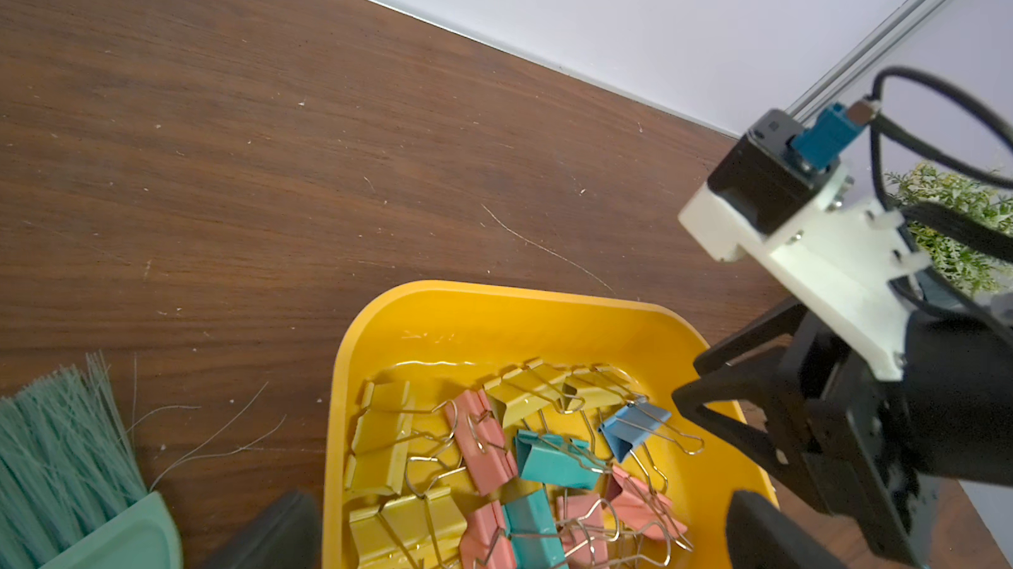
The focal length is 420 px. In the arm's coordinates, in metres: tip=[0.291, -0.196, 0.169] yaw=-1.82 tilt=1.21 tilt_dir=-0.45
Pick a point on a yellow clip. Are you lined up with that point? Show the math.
Yellow clip: pixel (374, 471)
Going straight down, the gripper lands at: (371, 562)
Offset right in the picture ≈ -0.006 m
Offset up in the picture ≈ 0.036 m
Picture right, in the arm's axes = (cos(yaw), sin(yaw)) = (cos(-1.82), sin(-1.82)) = (-0.247, -0.969)
Picture up, in the arm's axes = (-sin(yaw), cos(yaw)) = (0.969, -0.247)
Move = offset right × picture right + offset up × picture up = -0.006 × (-0.247, -0.969) + 0.036 × (0.969, -0.247) = (0.036, -0.003) m
New position = tip + move = (0.291, -0.196) + (0.036, -0.003) = (0.327, -0.199) m
Length of the move = √(0.036² + (-0.003)²) = 0.036 m
Lined up (within 0.02 m)? 0.036 ≥ 0.02, so no
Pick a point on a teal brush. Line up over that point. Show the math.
Teal brush: pixel (38, 521)
Going straight down, the gripper lands at: (371, 562)
Offset right in the picture ≈ -0.126 m
Offset up in the picture ≈ 0.008 m
Picture right, in the arm's axes = (cos(yaw), sin(yaw)) = (cos(-1.82), sin(-1.82)) = (-0.247, -0.969)
Picture up, in the arm's axes = (-sin(yaw), cos(yaw)) = (0.969, -0.247)
Move = offset right × picture right + offset up × picture up = -0.126 × (-0.247, -0.969) + 0.008 × (0.969, -0.247) = (0.039, 0.120) m
New position = tip + move = (0.291, -0.196) + (0.039, 0.120) = (0.330, -0.076) m
Length of the move = √(0.039² + 0.120²) = 0.126 m
Lined up before the move (within 0.02 m)? 0.126 ≥ 0.02, so no
